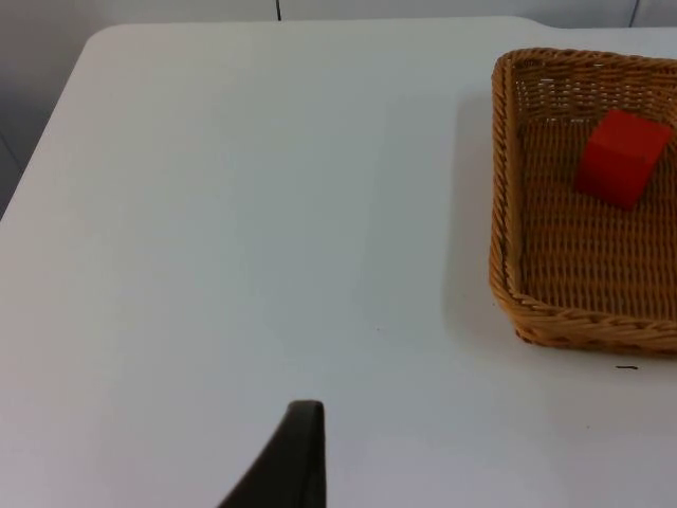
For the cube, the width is 5.0 centimetres.
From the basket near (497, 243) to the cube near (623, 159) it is 13.0 centimetres.
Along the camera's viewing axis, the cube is 47.4 centimetres out.
